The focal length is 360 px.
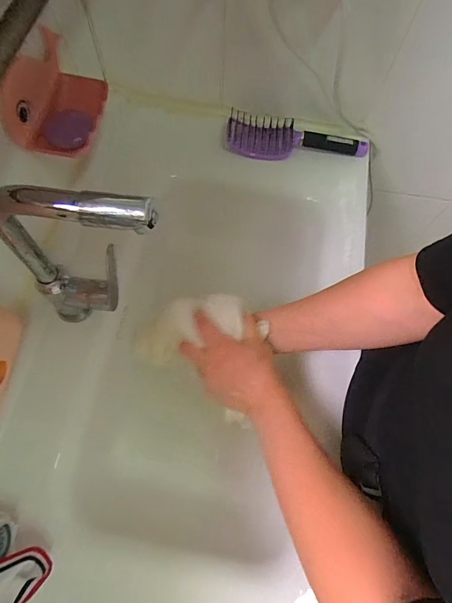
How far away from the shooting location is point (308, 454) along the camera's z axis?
0.342 m

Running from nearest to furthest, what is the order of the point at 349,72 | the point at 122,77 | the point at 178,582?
1. the point at 178,582
2. the point at 349,72
3. the point at 122,77

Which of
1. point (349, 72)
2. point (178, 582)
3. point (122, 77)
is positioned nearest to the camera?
point (178, 582)

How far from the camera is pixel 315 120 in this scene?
0.631 m

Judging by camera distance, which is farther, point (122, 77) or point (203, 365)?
point (122, 77)

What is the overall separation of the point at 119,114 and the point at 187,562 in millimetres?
658

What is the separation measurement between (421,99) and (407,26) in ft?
0.398

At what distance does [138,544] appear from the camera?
1.387 feet

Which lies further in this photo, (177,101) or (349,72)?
(177,101)

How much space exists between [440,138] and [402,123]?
8.2cm

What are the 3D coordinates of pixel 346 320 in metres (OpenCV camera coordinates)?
(0.136, 0.021, 0.403)

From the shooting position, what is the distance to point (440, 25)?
49.0 centimetres

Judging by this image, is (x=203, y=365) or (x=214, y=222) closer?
(x=203, y=365)

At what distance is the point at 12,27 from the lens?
27.2 centimetres

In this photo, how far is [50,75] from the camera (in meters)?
0.440

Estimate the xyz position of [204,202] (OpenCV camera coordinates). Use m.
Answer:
(-0.038, -0.170, 0.615)

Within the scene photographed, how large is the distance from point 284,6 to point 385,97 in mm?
224

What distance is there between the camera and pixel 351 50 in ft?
1.685

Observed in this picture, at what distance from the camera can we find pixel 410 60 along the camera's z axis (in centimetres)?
53.1

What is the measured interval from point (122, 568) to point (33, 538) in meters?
0.109

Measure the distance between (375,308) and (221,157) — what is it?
0.386 meters

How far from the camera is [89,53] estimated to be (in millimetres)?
572

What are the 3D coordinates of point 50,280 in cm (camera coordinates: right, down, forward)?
(-20.6, -2.5, 41.3)
